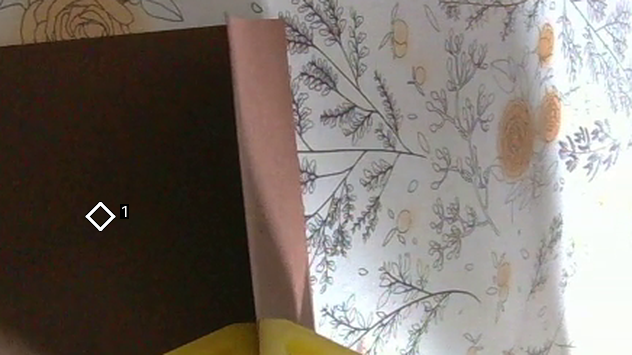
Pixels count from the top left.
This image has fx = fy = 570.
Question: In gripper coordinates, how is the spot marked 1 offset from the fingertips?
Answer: left by 3.4 centimeters, up by 0.4 centimeters, forward by 3.4 centimeters

